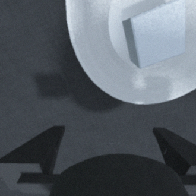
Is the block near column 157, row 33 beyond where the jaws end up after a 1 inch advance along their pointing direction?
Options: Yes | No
No
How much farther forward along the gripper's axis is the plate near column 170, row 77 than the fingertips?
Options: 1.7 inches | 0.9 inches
1.7 inches
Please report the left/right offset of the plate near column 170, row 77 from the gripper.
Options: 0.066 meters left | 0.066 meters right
0.066 meters right
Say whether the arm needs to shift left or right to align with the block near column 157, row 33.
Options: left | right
right
